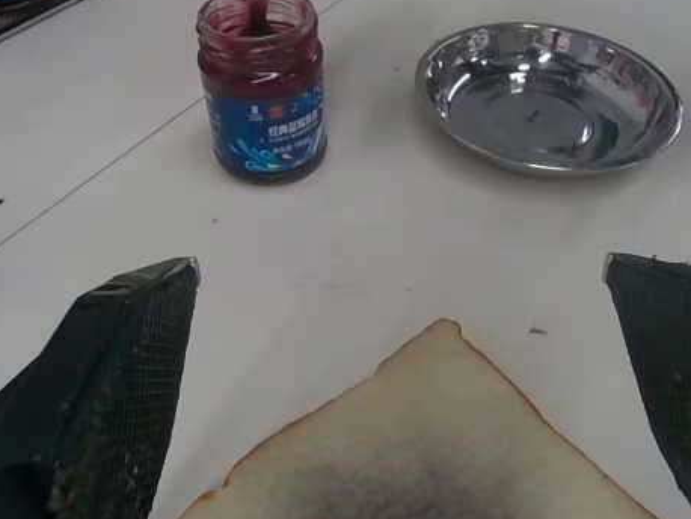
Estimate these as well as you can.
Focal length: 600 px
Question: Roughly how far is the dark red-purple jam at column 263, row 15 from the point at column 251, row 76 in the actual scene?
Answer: That's roughly 3.5 cm.

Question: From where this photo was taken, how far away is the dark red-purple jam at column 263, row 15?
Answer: Approximately 26.2 cm.

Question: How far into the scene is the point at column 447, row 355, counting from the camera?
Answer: 21.8 cm, roughly.

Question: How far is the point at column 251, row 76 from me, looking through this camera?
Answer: Somewhere near 24.8 cm.

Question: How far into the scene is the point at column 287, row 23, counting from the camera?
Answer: 26.1 cm.

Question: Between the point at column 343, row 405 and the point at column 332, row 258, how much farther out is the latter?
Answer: It's 5.6 cm farther away.

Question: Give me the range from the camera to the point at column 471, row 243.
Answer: 26.8 cm, roughly.

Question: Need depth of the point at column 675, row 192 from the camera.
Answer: 29.0 cm, roughly.

